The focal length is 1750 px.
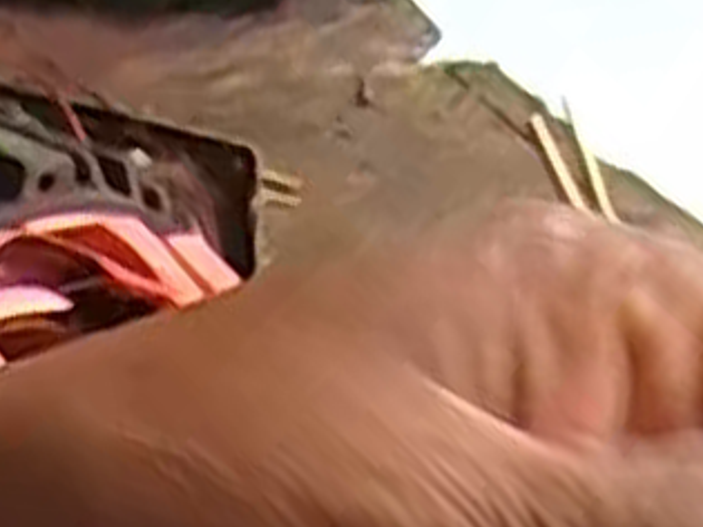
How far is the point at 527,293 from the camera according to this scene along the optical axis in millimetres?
202

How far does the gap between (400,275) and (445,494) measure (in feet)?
0.107

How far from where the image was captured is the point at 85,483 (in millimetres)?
186

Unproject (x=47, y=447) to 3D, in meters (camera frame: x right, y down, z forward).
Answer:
(-0.033, 0.020, 0.189)

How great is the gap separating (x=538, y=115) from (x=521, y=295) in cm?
60.3

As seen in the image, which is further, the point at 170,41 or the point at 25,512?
the point at 170,41

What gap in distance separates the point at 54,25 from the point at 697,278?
0.753m

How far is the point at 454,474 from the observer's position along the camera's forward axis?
0.592 feet

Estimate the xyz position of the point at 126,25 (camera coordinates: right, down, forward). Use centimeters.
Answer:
(-11.9, -12.6, 91.9)

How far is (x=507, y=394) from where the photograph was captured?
0.197m

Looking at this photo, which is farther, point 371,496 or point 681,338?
point 681,338

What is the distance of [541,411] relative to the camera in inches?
7.77

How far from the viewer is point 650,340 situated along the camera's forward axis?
20.1cm

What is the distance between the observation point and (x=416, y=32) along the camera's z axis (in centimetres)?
89.7

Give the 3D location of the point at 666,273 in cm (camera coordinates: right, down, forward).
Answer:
(3.6, 0.1, 20.5)

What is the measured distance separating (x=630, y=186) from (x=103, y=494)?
0.581 m

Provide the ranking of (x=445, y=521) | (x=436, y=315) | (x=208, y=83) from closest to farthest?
1. (x=445, y=521)
2. (x=436, y=315)
3. (x=208, y=83)

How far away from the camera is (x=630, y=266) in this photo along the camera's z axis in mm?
205

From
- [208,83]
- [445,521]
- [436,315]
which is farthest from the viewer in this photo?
[208,83]

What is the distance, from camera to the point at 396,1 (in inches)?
35.77

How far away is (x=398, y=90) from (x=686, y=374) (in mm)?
626
